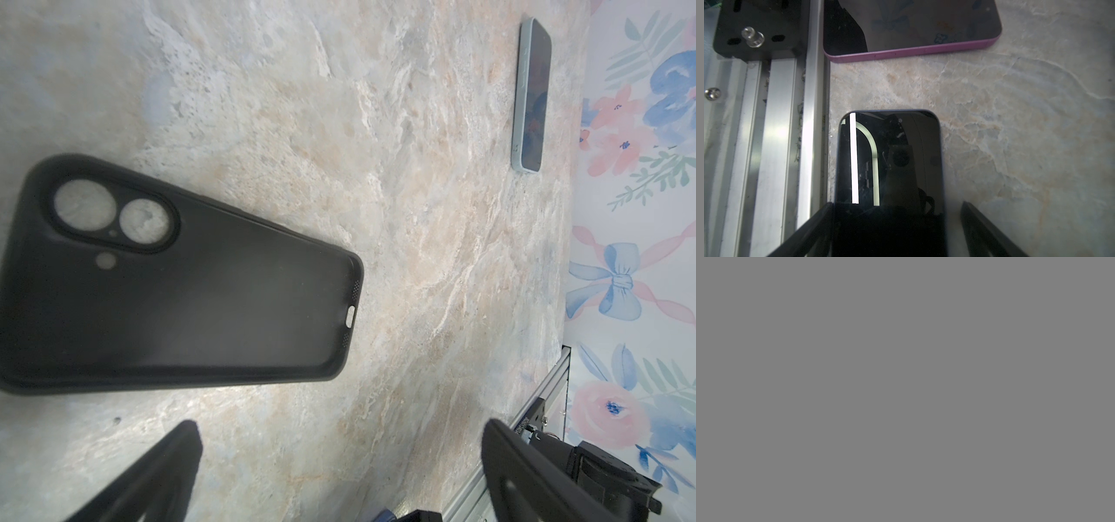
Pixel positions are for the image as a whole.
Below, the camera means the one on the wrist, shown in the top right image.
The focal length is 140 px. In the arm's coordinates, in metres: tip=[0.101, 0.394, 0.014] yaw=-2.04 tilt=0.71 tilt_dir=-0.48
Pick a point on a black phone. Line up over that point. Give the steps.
Black phone: at (888, 155)
Where the gripper would land: (896, 211)
Gap right in the picture ≈ -0.006 m
Gap up in the picture ≈ 0.034 m
Picture right, in the arm's axes = (cos(yaw), sin(yaw)) = (cos(-2.04), sin(-2.04)) = (-0.452, -0.892)
Picture up, in the arm's axes = (-sin(yaw), cos(yaw)) = (0.892, -0.452)
Move = gap right · picture right + gap up · picture up = -0.006 · (-0.452, -0.892) + 0.034 · (0.892, -0.452) = (0.033, -0.010) m
New position = tip + move = (0.101, 0.394) + (0.033, -0.010) = (0.134, 0.384) m
Distance to move = √(0.033² + (-0.010)²) = 0.034 m
Lined up to begin with (within 0.02 m)? 0.034 ≥ 0.02, so no
